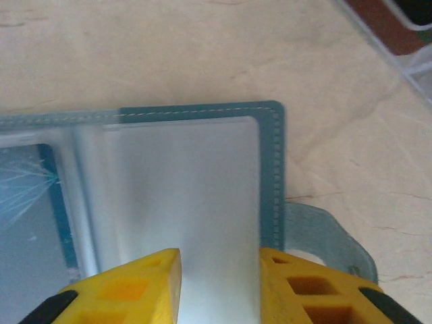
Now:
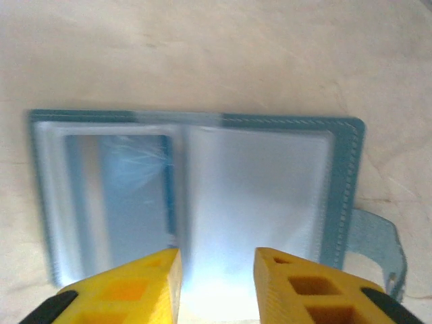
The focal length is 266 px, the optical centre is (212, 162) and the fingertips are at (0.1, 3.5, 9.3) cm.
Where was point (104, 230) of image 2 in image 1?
out of view
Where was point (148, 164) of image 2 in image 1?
[26, 185]
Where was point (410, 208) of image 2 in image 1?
[331, 201]
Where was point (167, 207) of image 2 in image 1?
[63, 239]
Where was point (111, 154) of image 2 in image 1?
out of view
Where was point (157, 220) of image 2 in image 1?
[50, 259]
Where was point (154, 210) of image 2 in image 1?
[44, 246]
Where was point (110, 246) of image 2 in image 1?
out of view
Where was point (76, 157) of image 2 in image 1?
out of view
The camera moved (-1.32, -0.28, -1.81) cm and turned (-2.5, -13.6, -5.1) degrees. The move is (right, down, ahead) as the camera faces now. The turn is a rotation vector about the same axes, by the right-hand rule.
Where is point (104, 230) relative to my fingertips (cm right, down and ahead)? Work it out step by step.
Same point in image 1: out of view, so can't triangulate
Depth by eye ≈ 13.6 cm
Right of the camera = (x - centre x) * depth / focal length = (104 - 212) * 13.6 / 266 = -5.5 cm
Down from the camera = (y - centre y) * depth / focal length = (230 - 162) * 13.6 / 266 = 3.5 cm
Offset = (right, down, depth) - fingertips = (-5.5, 3.5, 13.6) - (0.1, 3.5, 9.3) = (-5.6, 0.0, 4.3) cm
If I closed now, would that point be between the fingertips? no
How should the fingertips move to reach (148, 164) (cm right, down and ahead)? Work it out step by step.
Same point in image 1: (26, 185)
Lens distortion: small
Corrected for the turn = (26, 185) rotated by (2.5, 13.6, 5.1) degrees = (107, 159)
Shift in x = 107 - 148 = -41 px
Pixels from centre = 107 - 212 = -105 px
Depth = (focal length * move right - pixels from centre * move ahead) / shift = (266 * (-1.32) - (-105) * (-1.81)) / (-41) = (-351.12 - 190.05) / (-41) = -541.17 / (-41) = 13.2 cm
Right of the camera = (x - centre x) * depth / focal length = (148 - 212) * 13.2 / 266 = -3.2 cm
Down from the camera = (y - centre y) * depth / focal length = (164 - 162) * 13.2 / 266 = 0.1 cm
Offset = (right, down, depth) - fingertips = (-3.2, 0.1, 13.2) - (0.1, 3.5, 9.3) = (-3.3, -3.4, 3.9) cm
If I closed now, would that point be between the fingertips? no
